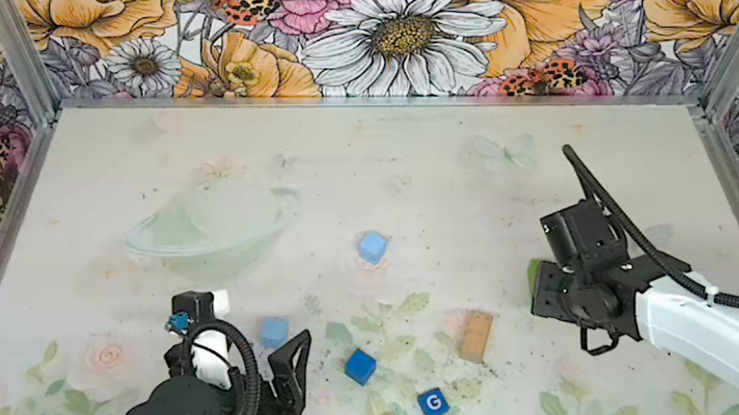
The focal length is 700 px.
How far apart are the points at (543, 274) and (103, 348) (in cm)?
58.4
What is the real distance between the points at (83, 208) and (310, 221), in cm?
35.5
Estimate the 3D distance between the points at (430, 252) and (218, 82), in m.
0.495
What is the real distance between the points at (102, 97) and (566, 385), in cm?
92.0
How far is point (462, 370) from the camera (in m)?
0.925
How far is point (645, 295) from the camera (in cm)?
62.2
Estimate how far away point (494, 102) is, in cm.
129.0
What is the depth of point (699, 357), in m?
0.583
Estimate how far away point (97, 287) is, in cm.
100.6
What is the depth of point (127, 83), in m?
1.253
